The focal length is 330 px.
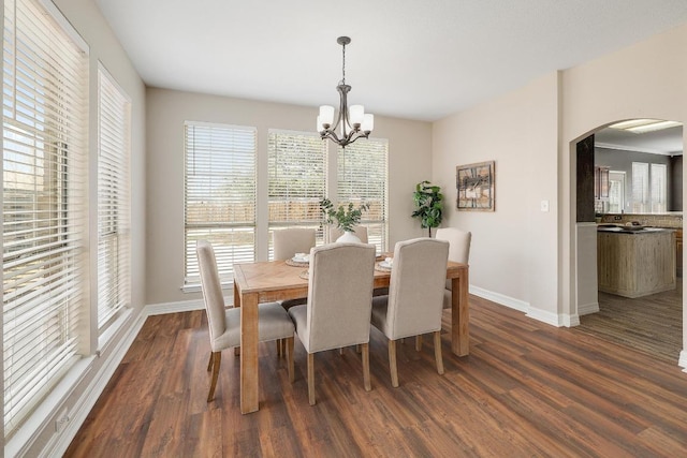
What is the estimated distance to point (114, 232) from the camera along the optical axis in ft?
9.62

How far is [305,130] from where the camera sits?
4594 mm

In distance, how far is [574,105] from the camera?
343cm

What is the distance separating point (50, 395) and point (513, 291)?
4426 mm

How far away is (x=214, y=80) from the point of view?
12.2ft

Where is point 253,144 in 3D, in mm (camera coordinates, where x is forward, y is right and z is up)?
(4359, -1173, 1110)

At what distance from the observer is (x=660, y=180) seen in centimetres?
827

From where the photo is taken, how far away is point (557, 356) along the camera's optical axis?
2.81 meters

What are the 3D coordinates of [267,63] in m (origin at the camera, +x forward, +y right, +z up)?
(3.29, -0.75, 1.63)

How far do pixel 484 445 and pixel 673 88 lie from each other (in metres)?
3.10

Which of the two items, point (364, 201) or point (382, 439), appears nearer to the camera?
point (382, 439)

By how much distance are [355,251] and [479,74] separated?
271 cm

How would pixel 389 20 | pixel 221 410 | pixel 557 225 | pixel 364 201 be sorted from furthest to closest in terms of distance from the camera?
pixel 364 201, pixel 557 225, pixel 389 20, pixel 221 410

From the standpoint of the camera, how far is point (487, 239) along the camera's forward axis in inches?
180

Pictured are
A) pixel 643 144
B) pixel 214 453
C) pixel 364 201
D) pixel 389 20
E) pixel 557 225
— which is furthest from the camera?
pixel 643 144

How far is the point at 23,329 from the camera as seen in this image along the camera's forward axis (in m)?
1.58

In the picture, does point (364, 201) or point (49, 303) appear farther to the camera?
point (364, 201)

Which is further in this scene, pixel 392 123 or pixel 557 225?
pixel 392 123

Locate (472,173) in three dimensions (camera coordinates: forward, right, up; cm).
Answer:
(469, 182, 79)

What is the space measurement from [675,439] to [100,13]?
453cm

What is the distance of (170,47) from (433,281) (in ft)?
10.00

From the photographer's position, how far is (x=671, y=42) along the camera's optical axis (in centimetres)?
268

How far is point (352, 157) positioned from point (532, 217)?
8.21ft
